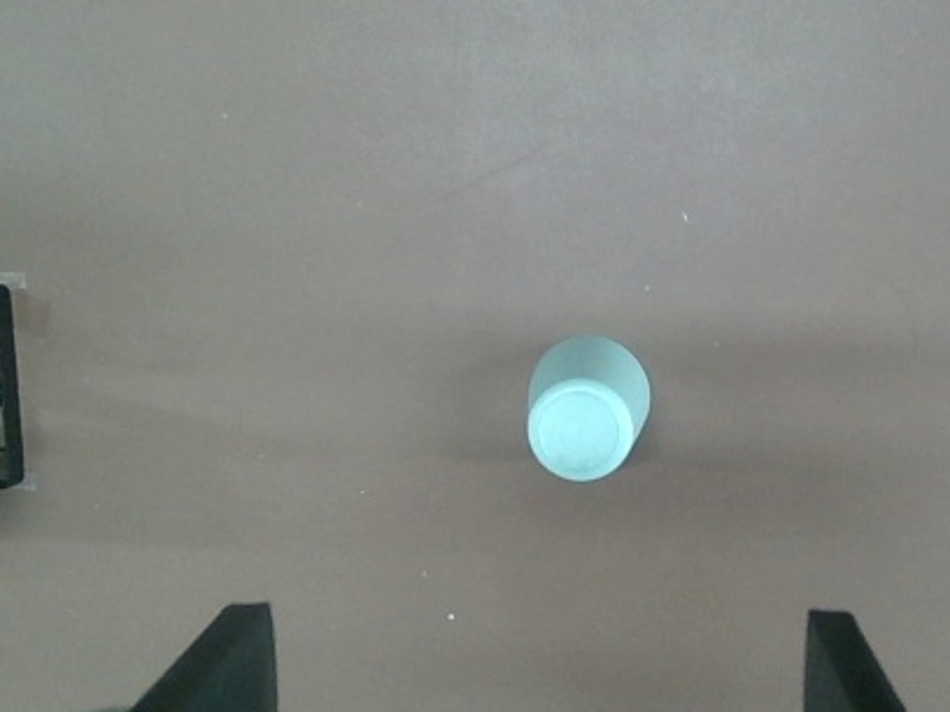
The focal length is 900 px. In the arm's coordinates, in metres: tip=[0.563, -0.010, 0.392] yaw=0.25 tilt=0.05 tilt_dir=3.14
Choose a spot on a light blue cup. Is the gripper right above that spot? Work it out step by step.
Light blue cup: at (590, 387)
Where the gripper would land: (616, 334)
Offset right in the image ≈ -0.011 m
Offset up in the image ≈ -0.017 m
Image right, in the arm's axes = (cos(yaw), sin(yaw)) = (cos(0.25), sin(0.25)) = (0.969, 0.247)
Image up, in the arm's axes = (-sin(yaw), cos(yaw)) = (-0.247, 0.969)
Move = offset right × image right + offset up × image up = -0.011 × (0.969, 0.247) + (-0.017) × (-0.247, 0.969) = (-0.006, -0.019) m
Goal = tip + move = (0.563, -0.010) + (-0.006, -0.019) = (0.557, -0.029) m
Length of the move = √((-0.006)² + (-0.019)²) = 0.01992 m
Lined up (within 0.02 m)? 0.01992 < 0.02, so yes
